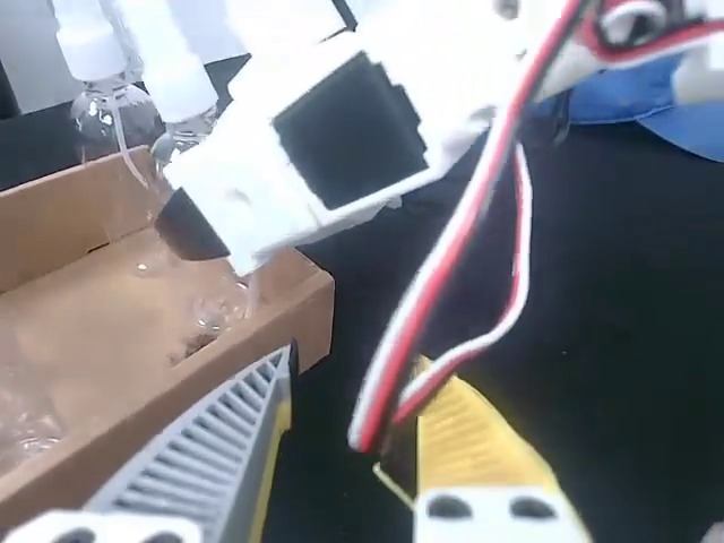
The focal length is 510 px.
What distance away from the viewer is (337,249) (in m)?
0.326

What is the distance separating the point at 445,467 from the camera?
9.0 centimetres

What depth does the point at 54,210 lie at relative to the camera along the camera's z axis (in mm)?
271

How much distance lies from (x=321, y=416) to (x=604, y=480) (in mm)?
126

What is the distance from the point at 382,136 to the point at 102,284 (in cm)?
22.6

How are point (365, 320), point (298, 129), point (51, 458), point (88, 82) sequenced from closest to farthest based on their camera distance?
point (298, 129), point (51, 458), point (88, 82), point (365, 320)

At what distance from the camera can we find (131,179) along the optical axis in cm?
26.0

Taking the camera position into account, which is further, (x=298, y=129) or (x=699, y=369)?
(x=699, y=369)

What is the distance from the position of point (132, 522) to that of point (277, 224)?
0.081 m

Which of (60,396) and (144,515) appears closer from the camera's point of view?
(144,515)

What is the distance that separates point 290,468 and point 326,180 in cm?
14.5

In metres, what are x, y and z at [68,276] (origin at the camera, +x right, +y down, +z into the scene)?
(-0.156, 0.006, 0.287)

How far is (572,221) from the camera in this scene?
363mm

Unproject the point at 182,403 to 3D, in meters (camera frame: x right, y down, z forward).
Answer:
(-0.060, 0.050, 0.186)

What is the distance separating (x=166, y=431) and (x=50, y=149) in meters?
0.383

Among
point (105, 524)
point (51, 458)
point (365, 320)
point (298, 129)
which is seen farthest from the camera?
point (365, 320)

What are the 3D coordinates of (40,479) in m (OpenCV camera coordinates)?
(-0.095, 0.066, 0.158)

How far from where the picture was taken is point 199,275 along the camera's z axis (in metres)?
0.293

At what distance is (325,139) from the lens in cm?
11.9

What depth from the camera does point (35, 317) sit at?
0.265 m

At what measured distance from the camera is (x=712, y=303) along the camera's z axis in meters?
0.309

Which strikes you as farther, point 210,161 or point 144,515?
point 210,161

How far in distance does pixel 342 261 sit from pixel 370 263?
18 millimetres
